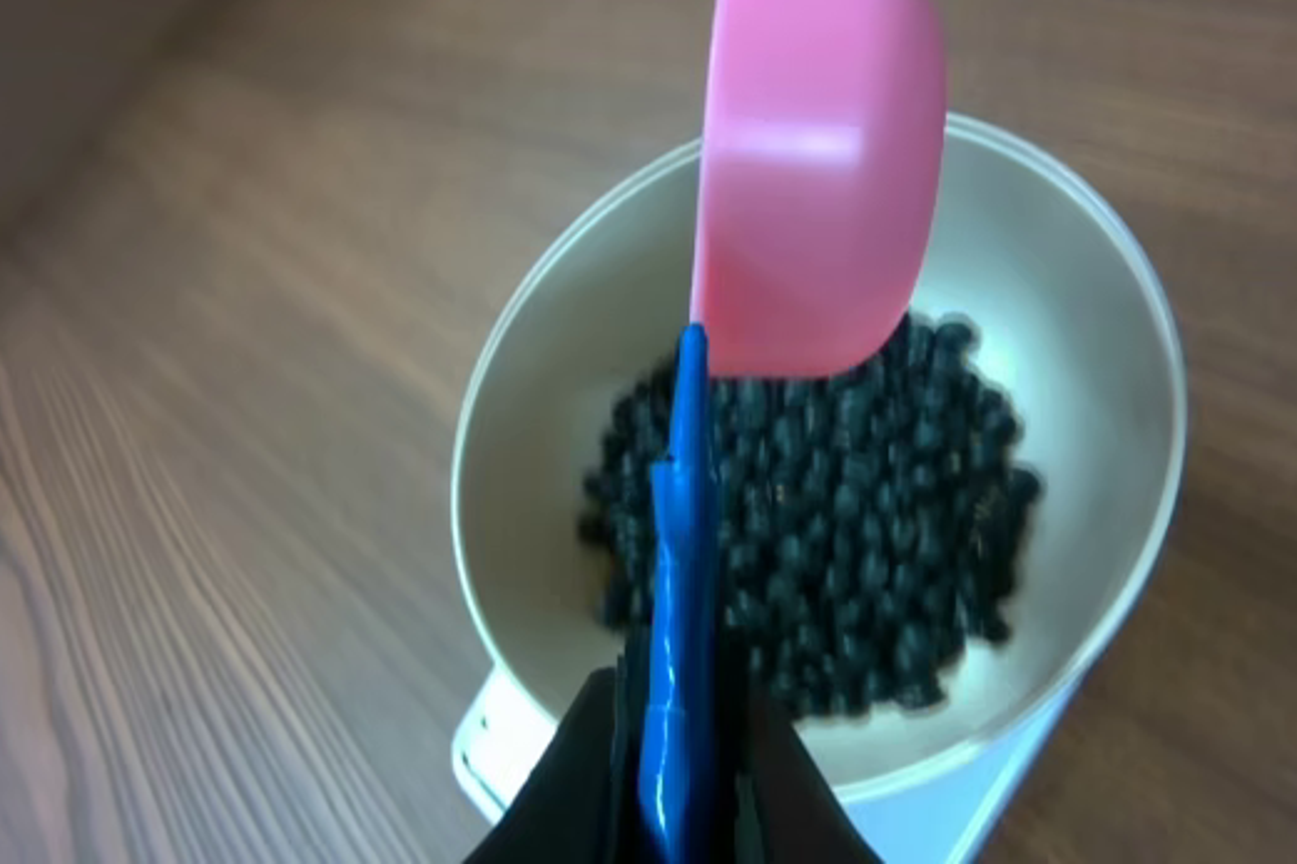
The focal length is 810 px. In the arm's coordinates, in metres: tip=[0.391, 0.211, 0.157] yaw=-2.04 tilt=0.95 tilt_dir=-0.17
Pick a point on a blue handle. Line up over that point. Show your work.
Blue handle: at (675, 743)
Where the gripper would land: (855, 760)
Error right in the picture: about 0.009 m (as if seen from straight overhead; perspective puts the point's pixel left of the landing spot)
Error up in the picture: about -0.005 m (as if seen from straight overhead; perspective puts the point's pixel above the landing spot)
Picture right, in the arm's axes = (cos(yaw), sin(yaw)) = (cos(-2.04), sin(-2.04)) = (-0.452, -0.892)
Picture up, in the arm's axes = (-sin(yaw), cos(yaw)) = (0.892, -0.452)
Move = error right * picture right + error up * picture up = 0.009 * (-0.452, -0.892) + (-0.005) * (0.892, -0.452) = (-0.009, -0.006) m
Goal = tip + move = (0.391, 0.211) + (-0.009, -0.006) = (0.382, 0.205) m
Distance to move = sqrt((-0.009)^2 + (-0.006)^2) = 0.011 m
Lined up before the move (within 0.02 m)? 0.011 < 0.02, so yes
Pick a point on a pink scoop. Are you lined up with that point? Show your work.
Pink scoop: at (825, 83)
Where the gripper would land: (855, 760)
Error right in the picture: about 0.027 m (as if seen from straight overhead; perspective puts the point's pixel left of the landing spot)
Error up in the picture: about 0.075 m
Picture right, in the arm's axes = (cos(yaw), sin(yaw)) = (cos(-2.04), sin(-2.04)) = (-0.452, -0.892)
Picture up, in the arm's axes = (-sin(yaw), cos(yaw)) = (0.892, -0.452)
Move = error right * picture right + error up * picture up = 0.027 * (-0.452, -0.892) + 0.075 * (0.892, -0.452) = (0.055, -0.058) m
Goal = tip + move = (0.391, 0.211) + (0.055, -0.058) = (0.446, 0.153) m
Distance to move = sqrt(0.055^2 + (-0.058)^2) = 0.080 m
Lined up (within 0.02 m)? 0.080 >= 0.02, so no
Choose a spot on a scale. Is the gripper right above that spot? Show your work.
Scale: at (924, 825)
Where the gripper would land: (855, 760)
Error right in the picture: about 0.006 m
Error up in the picture: about -0.012 m
Picture right, in the arm's axes = (cos(yaw), sin(yaw)) = (cos(-2.04), sin(-2.04)) = (-0.452, -0.892)
Picture up, in the arm's axes = (-sin(yaw), cos(yaw)) = (0.892, -0.452)
Move = error right * picture right + error up * picture up = 0.006 * (-0.452, -0.892) + (-0.012) * (0.892, -0.452) = (-0.013, 0.000) m
Goal = tip + move = (0.391, 0.211) + (-0.013, 0.000) = (0.378, 0.211) m
Distance to move = sqrt((-0.013)^2 + 0.000^2) = 0.013 m
Lined up (within 0.02 m)? 0.013 < 0.02, so yes
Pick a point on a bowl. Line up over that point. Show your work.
Bowl: at (1034, 267)
Where the gripper would land: (855, 760)
Error right in the picture: about 0.055 m
Error up in the picture: about 0.108 m
Picture right, in the arm's axes = (cos(yaw), sin(yaw)) = (cos(-2.04), sin(-2.04)) = (-0.452, -0.892)
Picture up, in the arm's axes = (-sin(yaw), cos(yaw)) = (0.892, -0.452)
Move = error right * picture right + error up * picture up = 0.055 * (-0.452, -0.892) + 0.108 * (0.892, -0.452) = (0.071, -0.098) m
Goal = tip + move = (0.391, 0.211) + (0.071, -0.098) = (0.462, 0.113) m
Distance to move = sqrt(0.071^2 + (-0.098)^2) = 0.121 m
Lined up before the move (within 0.02 m)? 0.121 >= 0.02, so no
